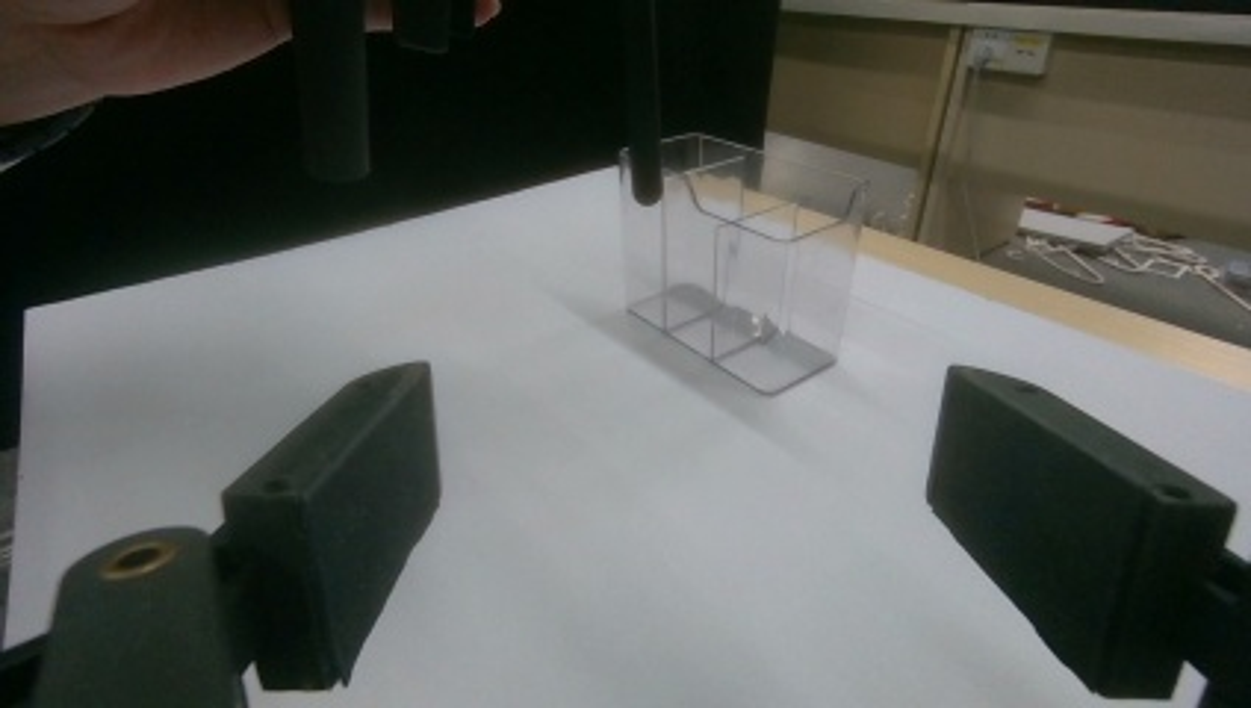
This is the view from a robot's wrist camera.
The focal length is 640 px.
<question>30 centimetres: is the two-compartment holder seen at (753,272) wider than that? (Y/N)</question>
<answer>N</answer>
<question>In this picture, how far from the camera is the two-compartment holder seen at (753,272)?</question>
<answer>30.5 centimetres</answer>
